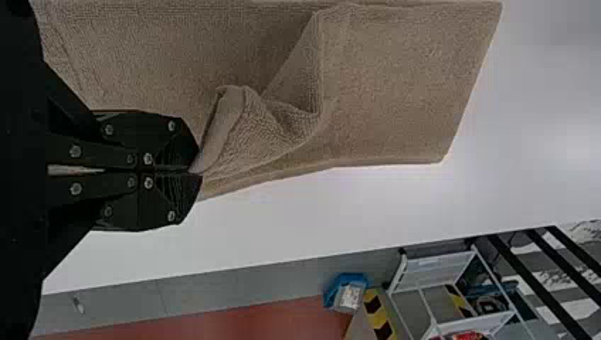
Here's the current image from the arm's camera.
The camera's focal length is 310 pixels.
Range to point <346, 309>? 204.8 centimeters
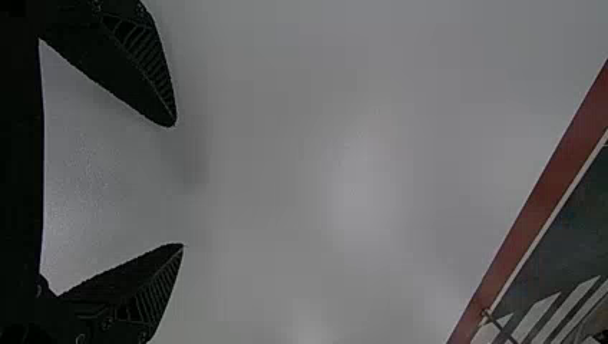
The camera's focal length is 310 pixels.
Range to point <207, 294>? 25.0 centimeters
